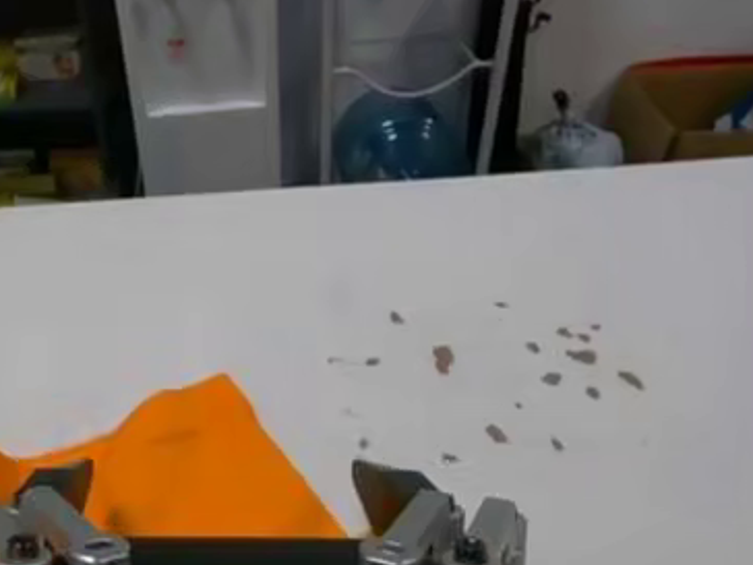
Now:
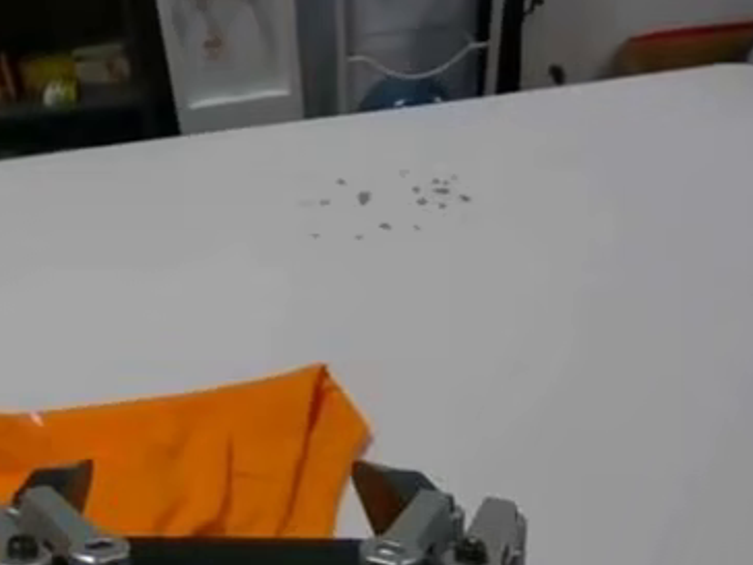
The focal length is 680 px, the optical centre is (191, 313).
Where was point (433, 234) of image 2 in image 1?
[595, 468]
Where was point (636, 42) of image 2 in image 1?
[642, 68]
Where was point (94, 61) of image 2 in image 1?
[39, 53]
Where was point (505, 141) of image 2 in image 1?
[662, 257]
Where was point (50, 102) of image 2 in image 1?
out of view
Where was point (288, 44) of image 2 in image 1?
[266, 48]
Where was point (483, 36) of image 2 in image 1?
[484, 53]
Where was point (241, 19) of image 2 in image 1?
[212, 15]
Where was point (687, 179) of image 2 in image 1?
out of view
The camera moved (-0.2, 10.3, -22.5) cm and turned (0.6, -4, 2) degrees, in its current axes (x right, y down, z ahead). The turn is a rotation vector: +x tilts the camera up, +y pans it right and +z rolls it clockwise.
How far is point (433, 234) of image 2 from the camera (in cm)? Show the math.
Same point in image 1: (595, 468)
Lens distortion: small
With the camera's turn undone = (595, 468) rotated by (-0.6, 4, -2) degrees = (669, 467)
Disparity in x = 669 - 433 = 236 px
Pixels from centre = 669 - 191 = 478 px
Depth = (focal length * move right - pixels from centre * move ahead) / disparity = (680 * (-0.2) - 478 * (-22.5)) / 236 = (-136 - (-10755)) / 236 = 10619 / 236 = 45.0 cm
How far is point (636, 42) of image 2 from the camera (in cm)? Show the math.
Same point in image 1: (642, 68)
Lens distortion: small
With the camera's turn undone = (642, 68) rotated by (-0.6, 4, -2) degrees = (702, 47)
Disparity in x = 702 - 636 = 66 px
Pixels from centre = 702 - 191 = 511 px
Depth = (focal length * move right - pixels from centre * move ahead) / disparity = (680 * (-0.2) - 511 * (-22.5)) / 66 = (-136 - (-11497.5)) / 66 = 11361.5 / 66 = 172.1 cm
